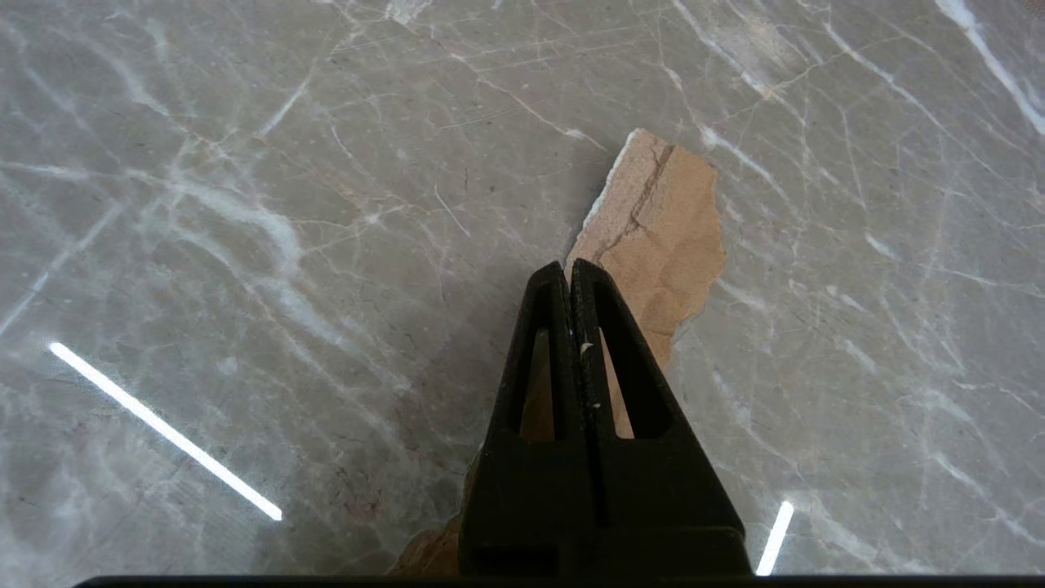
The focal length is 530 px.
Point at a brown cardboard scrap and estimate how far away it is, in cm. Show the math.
Location: (657, 238)
Endpoints: (588, 213), (715, 280)
Span in pixels = √((715 − 588)² + (280 − 213)²) = 144 px
Real span ≈ 3.7 cm
Distance from the camera = focal length × real span / span in pixels = 530 × 3.7 / 144 = 13.6 cm
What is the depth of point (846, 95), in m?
0.176
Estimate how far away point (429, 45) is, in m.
0.135
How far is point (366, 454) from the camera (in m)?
0.101
